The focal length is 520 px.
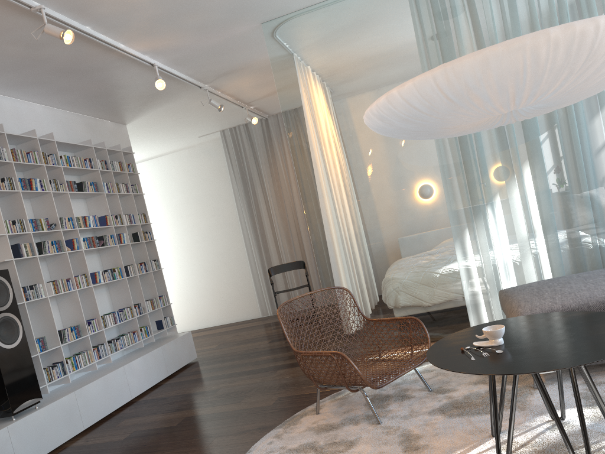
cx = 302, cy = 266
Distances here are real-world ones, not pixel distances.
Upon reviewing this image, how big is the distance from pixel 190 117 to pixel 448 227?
3.78 metres

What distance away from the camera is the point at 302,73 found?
4078mm

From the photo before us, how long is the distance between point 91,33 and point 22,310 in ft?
6.68

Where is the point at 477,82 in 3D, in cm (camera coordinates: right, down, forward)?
(71, -74, 212)

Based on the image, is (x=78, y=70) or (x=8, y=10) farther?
(x=78, y=70)

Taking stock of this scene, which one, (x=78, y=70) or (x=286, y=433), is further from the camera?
(x=78, y=70)

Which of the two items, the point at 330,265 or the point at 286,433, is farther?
the point at 330,265

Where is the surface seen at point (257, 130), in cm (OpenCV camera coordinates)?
(-62, -190, 729)

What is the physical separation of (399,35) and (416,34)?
120 mm

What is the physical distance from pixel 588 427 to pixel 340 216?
237 cm

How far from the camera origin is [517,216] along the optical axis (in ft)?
12.5

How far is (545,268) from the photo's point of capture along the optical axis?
380cm

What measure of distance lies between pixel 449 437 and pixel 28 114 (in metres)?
4.34

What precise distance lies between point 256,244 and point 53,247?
3.46 metres

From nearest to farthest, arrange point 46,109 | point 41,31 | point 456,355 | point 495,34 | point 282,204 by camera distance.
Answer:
point 456,355 → point 41,31 → point 495,34 → point 46,109 → point 282,204

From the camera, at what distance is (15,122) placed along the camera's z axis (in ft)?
14.6

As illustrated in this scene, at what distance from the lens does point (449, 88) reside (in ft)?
7.09

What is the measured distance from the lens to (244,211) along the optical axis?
7.44m

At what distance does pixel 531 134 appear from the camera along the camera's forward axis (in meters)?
3.72

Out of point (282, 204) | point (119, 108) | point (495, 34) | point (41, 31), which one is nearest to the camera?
point (41, 31)

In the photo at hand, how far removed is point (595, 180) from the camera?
3.65m

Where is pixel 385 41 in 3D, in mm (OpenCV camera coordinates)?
(619, -1674, 3896)

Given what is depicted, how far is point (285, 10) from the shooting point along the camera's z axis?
398cm
